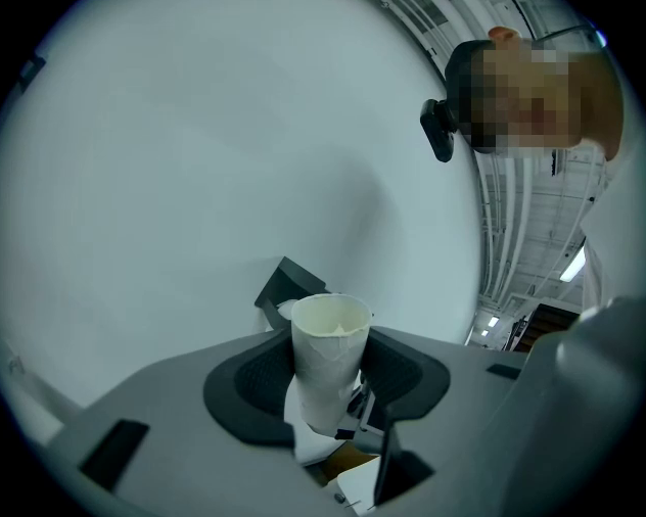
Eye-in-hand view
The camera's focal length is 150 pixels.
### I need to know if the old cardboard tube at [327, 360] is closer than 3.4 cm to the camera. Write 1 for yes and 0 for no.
0

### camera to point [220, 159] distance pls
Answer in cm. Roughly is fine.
17 cm

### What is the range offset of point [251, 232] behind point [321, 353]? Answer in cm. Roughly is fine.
14 cm

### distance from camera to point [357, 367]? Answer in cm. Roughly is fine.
9 cm

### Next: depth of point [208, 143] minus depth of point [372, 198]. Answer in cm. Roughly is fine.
-17 cm

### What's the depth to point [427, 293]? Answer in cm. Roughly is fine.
60 cm

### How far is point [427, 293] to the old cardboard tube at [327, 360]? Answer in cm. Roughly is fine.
71 cm

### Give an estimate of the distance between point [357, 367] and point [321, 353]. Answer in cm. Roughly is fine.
3 cm

